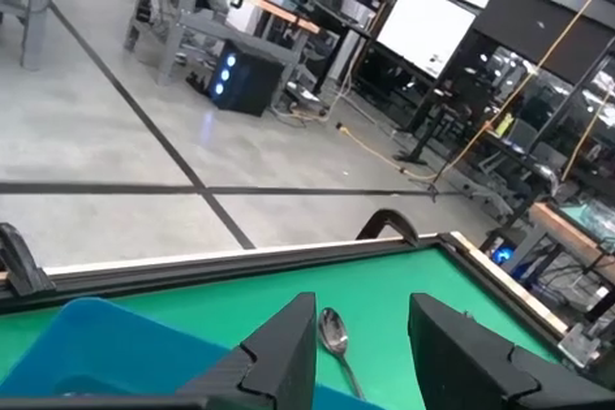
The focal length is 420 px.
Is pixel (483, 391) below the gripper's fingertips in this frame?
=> Yes.
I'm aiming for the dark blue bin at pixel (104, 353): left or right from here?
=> Left.
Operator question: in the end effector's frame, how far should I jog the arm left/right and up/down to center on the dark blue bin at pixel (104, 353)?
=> 0.164 m left, 0.120 m down.
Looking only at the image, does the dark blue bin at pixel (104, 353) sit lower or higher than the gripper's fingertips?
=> Lower.
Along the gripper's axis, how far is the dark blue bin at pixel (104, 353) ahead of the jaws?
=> Approx. 0.151 m.
